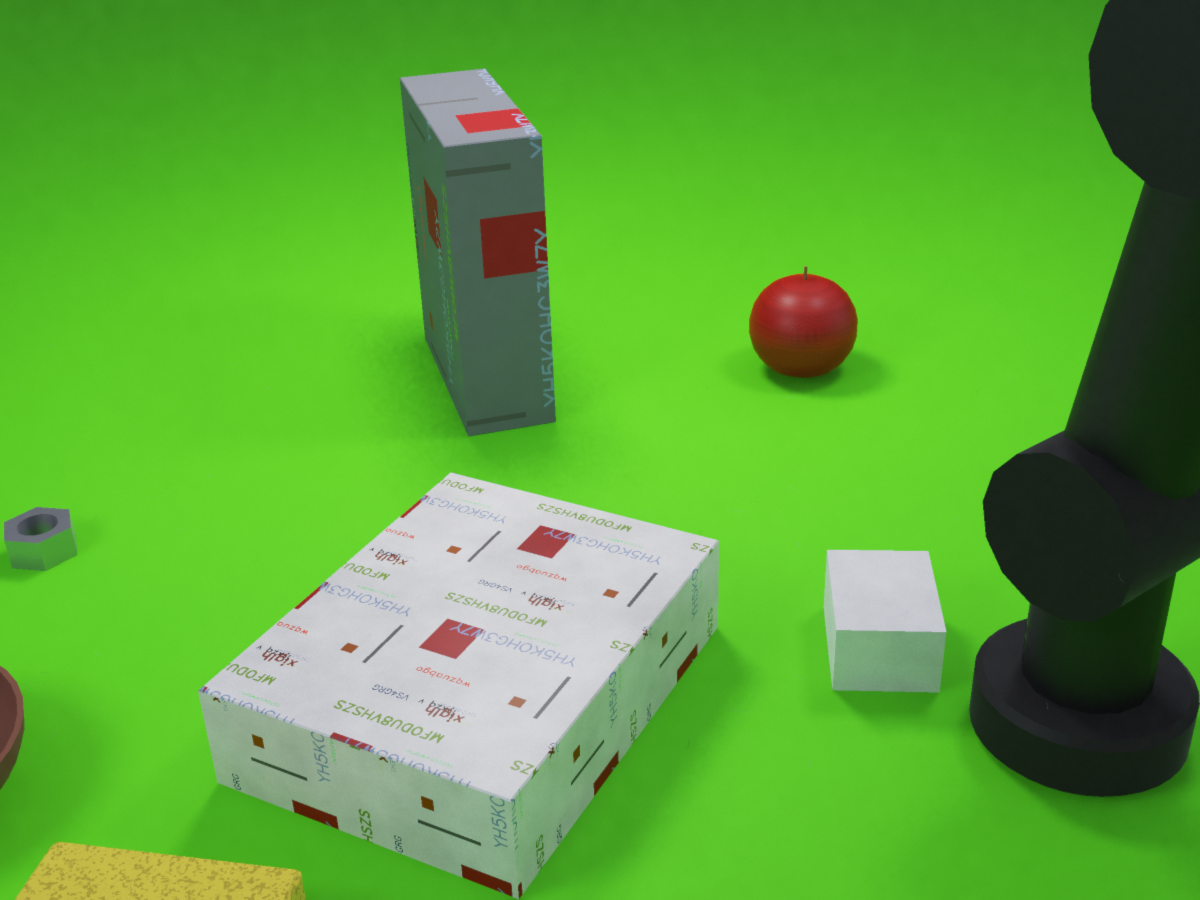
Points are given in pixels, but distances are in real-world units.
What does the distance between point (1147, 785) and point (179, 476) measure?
24.74 inches

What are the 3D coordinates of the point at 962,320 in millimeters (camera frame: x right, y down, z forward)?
(287, -102, 1153)

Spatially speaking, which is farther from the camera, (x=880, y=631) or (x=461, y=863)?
(x=880, y=631)

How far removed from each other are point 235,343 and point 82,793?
510mm

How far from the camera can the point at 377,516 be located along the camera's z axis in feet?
3.04

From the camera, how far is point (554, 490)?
3.109ft

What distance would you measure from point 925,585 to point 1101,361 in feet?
0.66

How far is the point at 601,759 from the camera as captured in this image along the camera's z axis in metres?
0.70

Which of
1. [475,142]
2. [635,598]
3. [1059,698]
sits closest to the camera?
[1059,698]

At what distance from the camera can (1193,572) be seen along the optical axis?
84.8 cm

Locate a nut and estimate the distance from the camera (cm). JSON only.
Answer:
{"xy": [40, 538], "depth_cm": 87.7}

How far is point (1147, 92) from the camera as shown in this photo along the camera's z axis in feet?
1.61

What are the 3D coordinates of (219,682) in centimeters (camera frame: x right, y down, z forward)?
(-18.0, 11.0, 69.1)

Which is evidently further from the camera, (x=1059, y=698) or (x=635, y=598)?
(x=635, y=598)

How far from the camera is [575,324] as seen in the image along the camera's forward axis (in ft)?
3.83

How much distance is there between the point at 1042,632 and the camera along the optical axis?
0.69 metres

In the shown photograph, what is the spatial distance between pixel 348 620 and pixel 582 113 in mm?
1045

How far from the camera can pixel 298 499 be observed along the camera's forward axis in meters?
0.95
